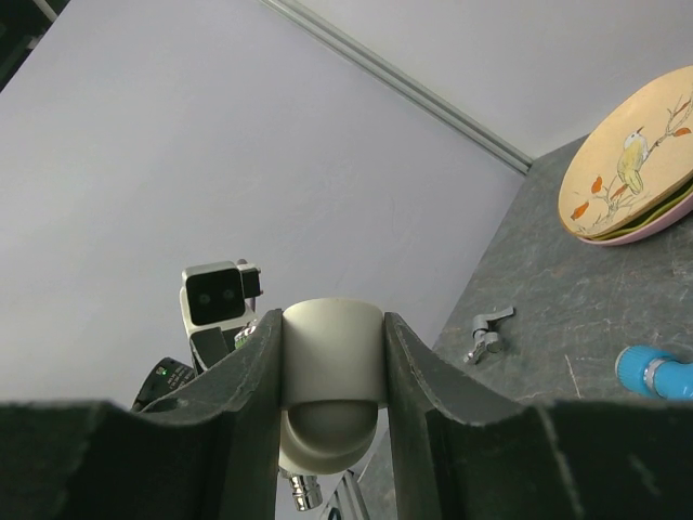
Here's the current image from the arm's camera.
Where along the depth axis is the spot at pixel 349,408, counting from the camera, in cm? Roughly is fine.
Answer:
12 cm
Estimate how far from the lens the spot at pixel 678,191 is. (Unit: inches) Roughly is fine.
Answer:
15 in
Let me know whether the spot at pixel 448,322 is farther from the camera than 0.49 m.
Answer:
Yep
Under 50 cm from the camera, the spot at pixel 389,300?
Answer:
Nope
